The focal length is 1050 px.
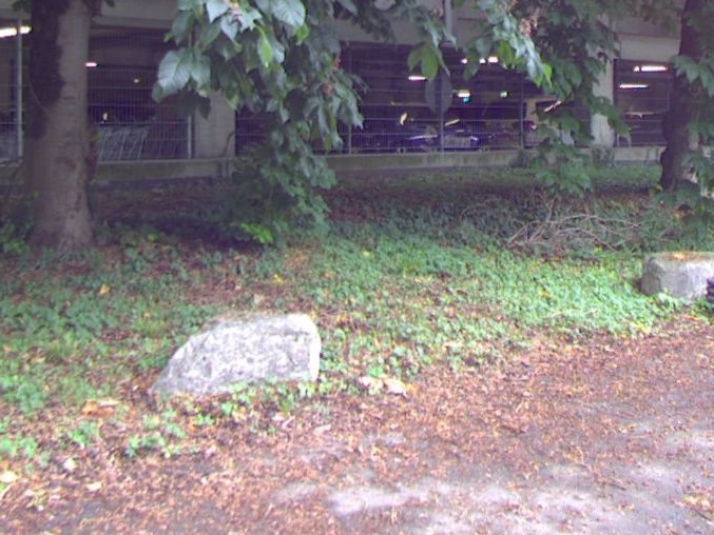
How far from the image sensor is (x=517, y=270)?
785 cm

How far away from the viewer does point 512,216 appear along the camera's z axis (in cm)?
953

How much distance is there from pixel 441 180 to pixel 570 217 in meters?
3.19

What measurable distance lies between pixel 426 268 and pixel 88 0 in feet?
9.99

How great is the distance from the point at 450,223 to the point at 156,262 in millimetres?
3995

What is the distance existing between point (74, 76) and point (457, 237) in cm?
392

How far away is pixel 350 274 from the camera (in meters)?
7.24

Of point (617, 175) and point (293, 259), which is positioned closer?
point (293, 259)

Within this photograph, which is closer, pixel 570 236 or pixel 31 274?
pixel 31 274

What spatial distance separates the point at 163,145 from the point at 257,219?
5.24m

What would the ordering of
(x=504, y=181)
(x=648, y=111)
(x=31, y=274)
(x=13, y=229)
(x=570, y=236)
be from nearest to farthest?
(x=31, y=274), (x=13, y=229), (x=570, y=236), (x=504, y=181), (x=648, y=111)

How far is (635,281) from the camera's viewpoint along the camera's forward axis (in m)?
7.42

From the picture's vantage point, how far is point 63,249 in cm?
688

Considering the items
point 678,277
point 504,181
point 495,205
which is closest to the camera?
point 678,277

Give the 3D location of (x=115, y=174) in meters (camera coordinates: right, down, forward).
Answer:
(-2.79, -1.04, 12.02)

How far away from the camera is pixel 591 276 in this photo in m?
7.91

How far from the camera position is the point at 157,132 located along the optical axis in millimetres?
12725

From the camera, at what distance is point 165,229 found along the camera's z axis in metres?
8.13

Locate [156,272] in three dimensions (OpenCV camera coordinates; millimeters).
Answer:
(-1278, 24, 6727)

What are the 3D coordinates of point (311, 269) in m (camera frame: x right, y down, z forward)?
(-0.32, 0.00, 7.32)

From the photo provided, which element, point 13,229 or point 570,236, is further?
point 570,236

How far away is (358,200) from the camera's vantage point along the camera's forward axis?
11.2 metres

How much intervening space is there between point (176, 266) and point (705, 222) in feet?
16.1
